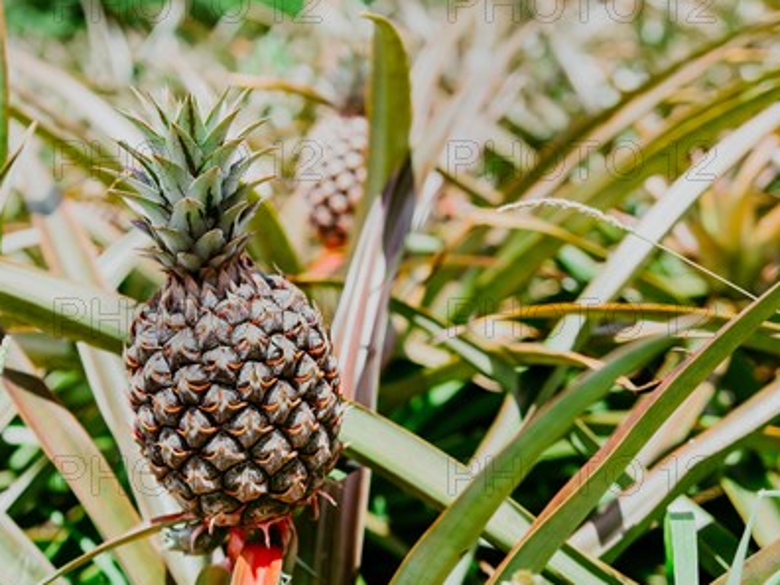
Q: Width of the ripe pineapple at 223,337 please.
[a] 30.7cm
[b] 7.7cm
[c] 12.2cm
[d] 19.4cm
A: c
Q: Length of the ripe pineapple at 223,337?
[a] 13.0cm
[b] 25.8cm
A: b
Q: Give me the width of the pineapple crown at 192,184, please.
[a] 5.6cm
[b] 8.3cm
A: b
